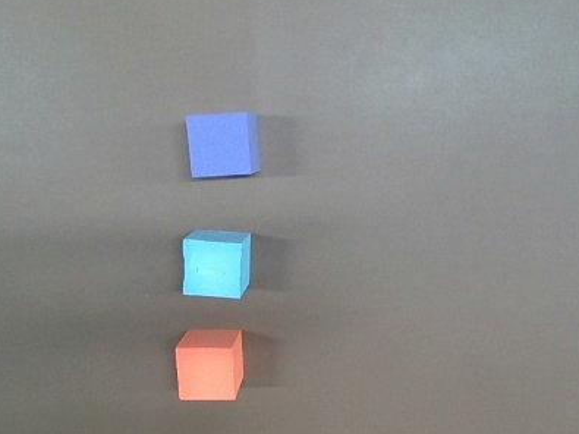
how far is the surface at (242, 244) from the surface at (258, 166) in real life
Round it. About 9 centimeters apart.
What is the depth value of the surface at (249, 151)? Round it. It's 57 centimeters away.
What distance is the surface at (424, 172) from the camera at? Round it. I'd estimate 61 centimeters.
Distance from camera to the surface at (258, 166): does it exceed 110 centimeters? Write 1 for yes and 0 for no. 0
